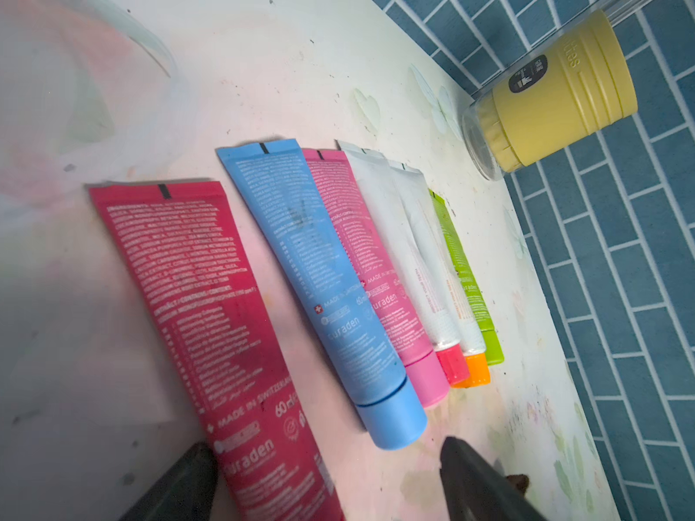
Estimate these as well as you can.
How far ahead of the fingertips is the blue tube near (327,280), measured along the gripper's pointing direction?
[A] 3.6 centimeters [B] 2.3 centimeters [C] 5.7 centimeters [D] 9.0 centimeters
[C]

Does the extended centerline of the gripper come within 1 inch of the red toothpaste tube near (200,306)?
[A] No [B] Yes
[A]

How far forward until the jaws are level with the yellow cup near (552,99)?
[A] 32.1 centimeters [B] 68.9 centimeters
[A]

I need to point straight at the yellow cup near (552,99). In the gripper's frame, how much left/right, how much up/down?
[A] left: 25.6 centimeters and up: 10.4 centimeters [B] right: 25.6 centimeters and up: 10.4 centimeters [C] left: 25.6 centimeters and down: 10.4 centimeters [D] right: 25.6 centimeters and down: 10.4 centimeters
[B]

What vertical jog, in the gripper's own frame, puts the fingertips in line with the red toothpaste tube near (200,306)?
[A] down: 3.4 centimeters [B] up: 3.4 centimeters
[B]

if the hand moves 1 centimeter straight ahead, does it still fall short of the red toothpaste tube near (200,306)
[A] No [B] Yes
[B]

